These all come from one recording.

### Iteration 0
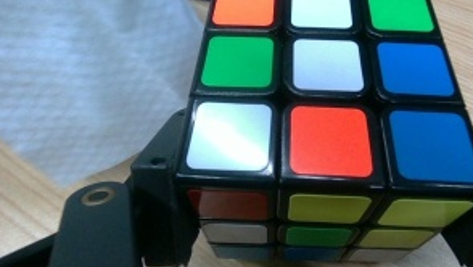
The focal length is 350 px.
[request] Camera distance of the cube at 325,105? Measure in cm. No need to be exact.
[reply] 6
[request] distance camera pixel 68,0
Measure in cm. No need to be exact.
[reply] 8
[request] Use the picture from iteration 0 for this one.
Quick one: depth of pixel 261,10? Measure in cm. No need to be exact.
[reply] 7
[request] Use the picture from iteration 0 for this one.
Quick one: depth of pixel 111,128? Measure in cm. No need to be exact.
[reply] 10

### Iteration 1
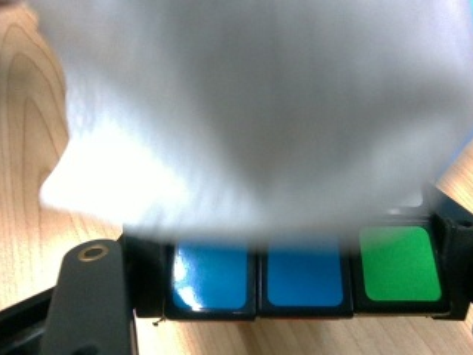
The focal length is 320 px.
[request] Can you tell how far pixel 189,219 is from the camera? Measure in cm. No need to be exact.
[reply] 7
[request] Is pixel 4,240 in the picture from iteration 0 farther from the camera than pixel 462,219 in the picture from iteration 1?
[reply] Yes.
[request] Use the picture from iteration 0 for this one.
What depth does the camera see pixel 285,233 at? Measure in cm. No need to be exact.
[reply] 7
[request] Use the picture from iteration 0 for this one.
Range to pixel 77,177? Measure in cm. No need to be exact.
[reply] 11
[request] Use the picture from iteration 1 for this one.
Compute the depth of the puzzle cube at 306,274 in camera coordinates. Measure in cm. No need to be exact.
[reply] 6
